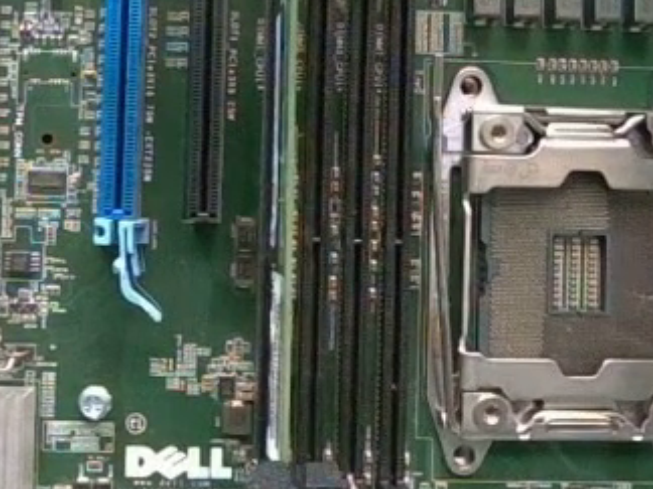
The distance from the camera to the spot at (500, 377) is 204 millimetres.
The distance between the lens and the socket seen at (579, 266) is 209 millimetres.
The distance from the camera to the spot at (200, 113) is 191 millimetres.
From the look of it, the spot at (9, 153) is 192 millimetres from the camera.
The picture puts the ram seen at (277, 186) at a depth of 196 millimetres.
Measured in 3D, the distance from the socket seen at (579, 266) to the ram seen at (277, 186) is 80 millimetres.
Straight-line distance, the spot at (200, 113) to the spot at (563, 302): 103 millimetres.
